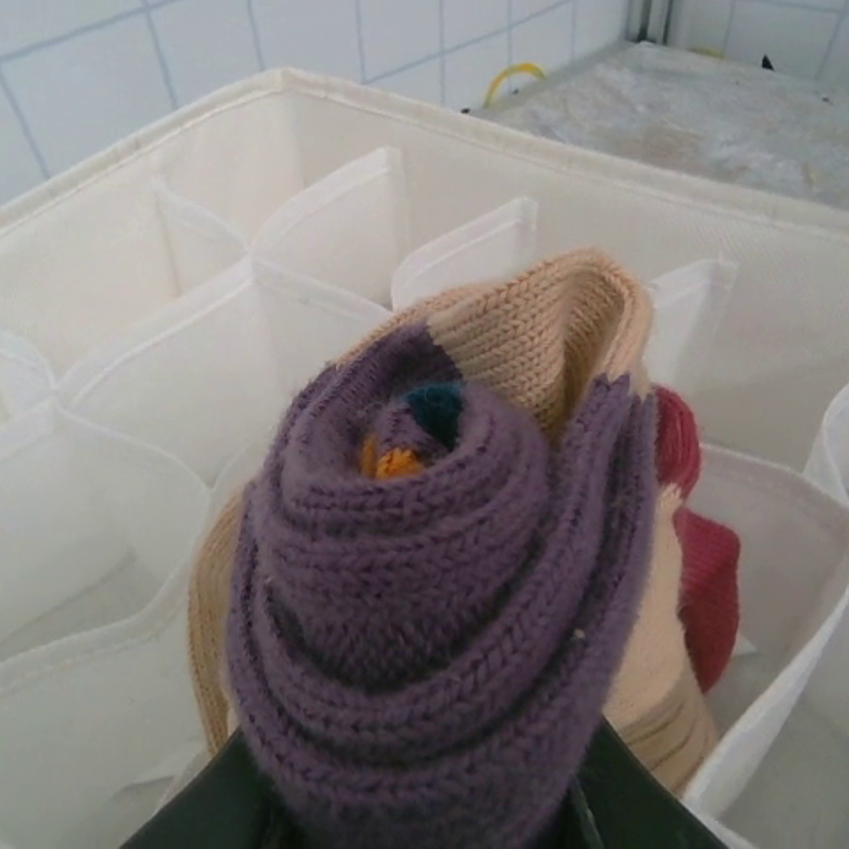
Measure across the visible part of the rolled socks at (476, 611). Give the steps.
Physical size ≈ 4.3 cm
Endpoints: (236, 551), (625, 648)
Size in pixels = √((625 − 236)² + (648 − 551)²) = 401 px
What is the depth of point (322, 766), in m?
0.06
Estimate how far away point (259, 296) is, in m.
0.23
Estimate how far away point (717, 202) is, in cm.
19.7
